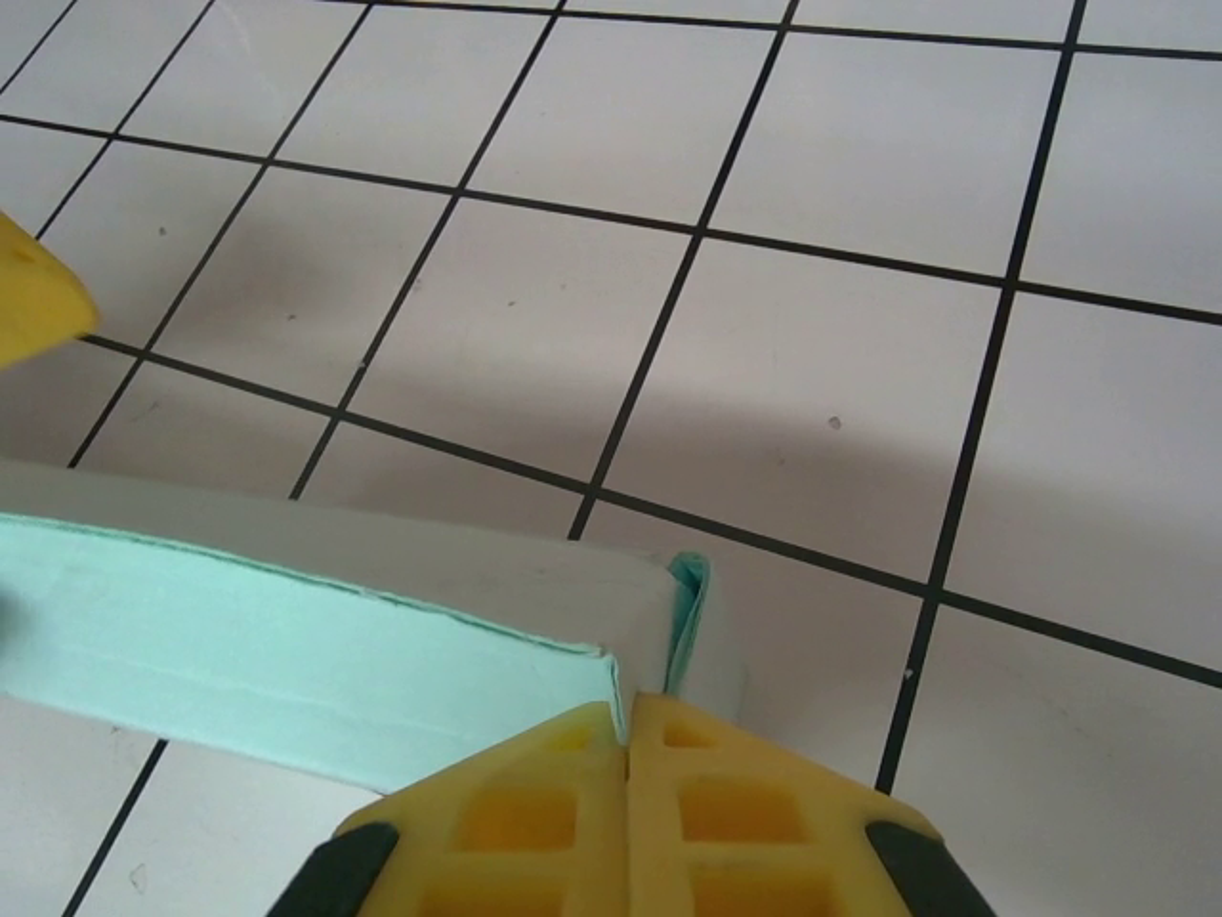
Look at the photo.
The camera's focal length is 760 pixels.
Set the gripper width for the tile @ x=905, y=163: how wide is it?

about 94 millimeters

